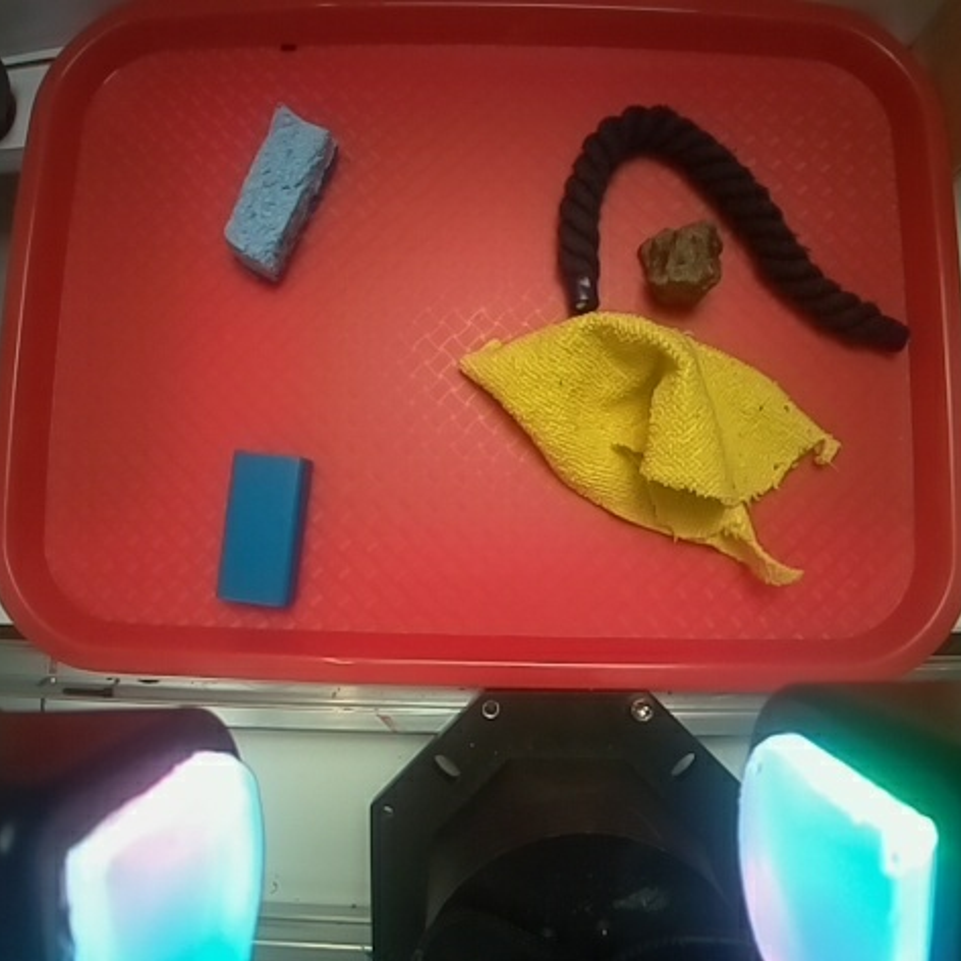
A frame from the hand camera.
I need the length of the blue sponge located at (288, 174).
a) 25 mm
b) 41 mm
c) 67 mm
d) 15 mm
c)
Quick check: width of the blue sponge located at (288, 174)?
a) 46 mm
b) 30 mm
b)
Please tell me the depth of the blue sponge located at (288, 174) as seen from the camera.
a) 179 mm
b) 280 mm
b)
